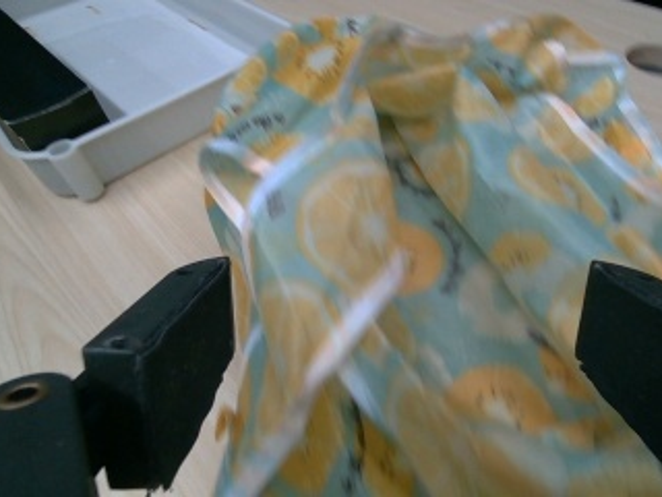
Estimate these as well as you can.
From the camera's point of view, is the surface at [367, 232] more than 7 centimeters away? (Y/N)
Y
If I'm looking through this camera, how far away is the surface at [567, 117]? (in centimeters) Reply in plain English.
In camera coordinates, the surface at [567, 117] has a depth of 24.3 centimeters.
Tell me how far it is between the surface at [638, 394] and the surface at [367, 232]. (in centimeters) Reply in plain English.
As the crow flies, the surface at [638, 394] to the surface at [367, 232] is 9.2 centimeters.
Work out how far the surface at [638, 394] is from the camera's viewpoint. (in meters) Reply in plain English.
The estimated depth of the surface at [638, 394] from the camera is 0.074 meters.
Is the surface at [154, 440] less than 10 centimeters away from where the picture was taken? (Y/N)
Y
